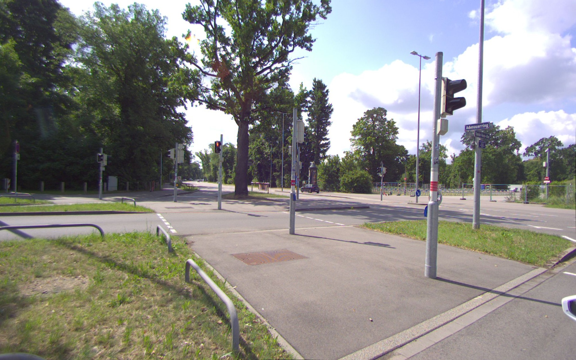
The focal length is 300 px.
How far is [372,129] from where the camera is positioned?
75.6 meters

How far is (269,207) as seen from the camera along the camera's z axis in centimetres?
1479

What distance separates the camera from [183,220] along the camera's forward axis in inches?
393

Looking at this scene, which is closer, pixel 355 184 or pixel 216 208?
pixel 216 208

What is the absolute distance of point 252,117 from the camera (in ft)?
71.9

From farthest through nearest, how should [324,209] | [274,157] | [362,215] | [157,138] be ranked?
1. [274,157]
2. [157,138]
3. [324,209]
4. [362,215]

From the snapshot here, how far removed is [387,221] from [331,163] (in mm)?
48011

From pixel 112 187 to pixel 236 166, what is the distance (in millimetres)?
14548

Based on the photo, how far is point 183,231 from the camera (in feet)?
26.4

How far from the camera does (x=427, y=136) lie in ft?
15.6

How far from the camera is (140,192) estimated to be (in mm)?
25984

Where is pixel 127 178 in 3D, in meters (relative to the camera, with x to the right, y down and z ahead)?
(-16.58, -0.42, 30.11)

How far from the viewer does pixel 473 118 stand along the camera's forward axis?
9686mm

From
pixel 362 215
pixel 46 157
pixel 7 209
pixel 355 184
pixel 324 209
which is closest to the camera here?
pixel 7 209

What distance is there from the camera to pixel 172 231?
8015mm

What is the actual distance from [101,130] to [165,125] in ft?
23.8

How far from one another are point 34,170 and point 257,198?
19934mm

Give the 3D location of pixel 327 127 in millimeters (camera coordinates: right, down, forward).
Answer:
(8172, -11553, 65606)

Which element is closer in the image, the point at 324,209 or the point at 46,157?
the point at 324,209

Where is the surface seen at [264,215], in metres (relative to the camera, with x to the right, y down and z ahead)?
(-1.04, 1.29, 11.73)

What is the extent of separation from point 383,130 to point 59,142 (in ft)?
231

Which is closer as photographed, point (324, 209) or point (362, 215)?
point (362, 215)

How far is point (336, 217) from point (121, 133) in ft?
79.1
